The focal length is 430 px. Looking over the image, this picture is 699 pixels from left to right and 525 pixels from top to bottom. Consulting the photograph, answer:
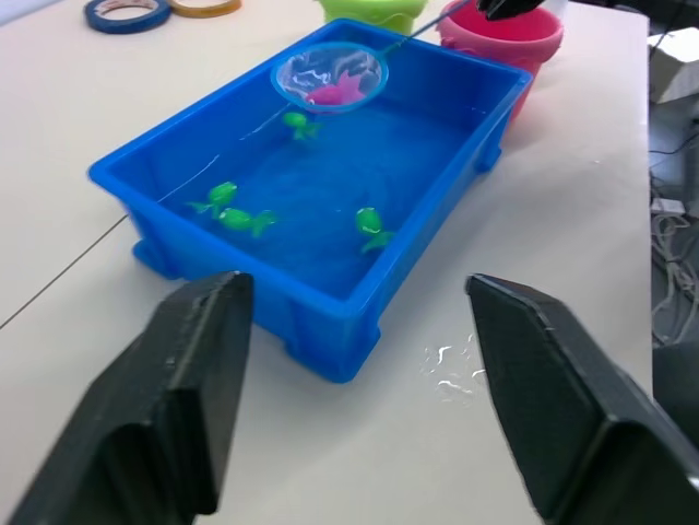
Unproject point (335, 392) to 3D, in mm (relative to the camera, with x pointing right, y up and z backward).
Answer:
(-5, -65, -214)

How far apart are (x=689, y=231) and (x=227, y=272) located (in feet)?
5.057

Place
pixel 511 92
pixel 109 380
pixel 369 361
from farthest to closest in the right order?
1. pixel 511 92
2. pixel 369 361
3. pixel 109 380

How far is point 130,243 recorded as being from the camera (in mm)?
280

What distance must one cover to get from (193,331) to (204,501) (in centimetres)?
2.6

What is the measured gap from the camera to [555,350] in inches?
2.50

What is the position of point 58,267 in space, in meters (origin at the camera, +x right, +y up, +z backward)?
(-0.177, -0.003, -0.263)

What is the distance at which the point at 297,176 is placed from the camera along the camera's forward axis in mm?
314

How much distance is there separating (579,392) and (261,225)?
24.6 cm

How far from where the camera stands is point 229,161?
0.303 metres

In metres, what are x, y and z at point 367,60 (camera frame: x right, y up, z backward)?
(0.015, 0.137, -0.291)

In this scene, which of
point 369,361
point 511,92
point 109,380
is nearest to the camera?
point 109,380

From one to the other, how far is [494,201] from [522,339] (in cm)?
27.6

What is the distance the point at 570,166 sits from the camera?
0.367m

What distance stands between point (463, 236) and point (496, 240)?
0.077ft

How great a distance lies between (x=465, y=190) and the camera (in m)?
0.332

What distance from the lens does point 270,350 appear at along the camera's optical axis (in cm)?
22.8

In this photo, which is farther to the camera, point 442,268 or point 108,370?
point 442,268

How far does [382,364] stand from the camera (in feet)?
0.743

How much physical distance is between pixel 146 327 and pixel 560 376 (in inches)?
2.47

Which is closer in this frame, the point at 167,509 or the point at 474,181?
the point at 167,509

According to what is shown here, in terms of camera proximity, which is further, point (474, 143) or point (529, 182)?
point (529, 182)

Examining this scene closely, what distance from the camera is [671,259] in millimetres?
1143
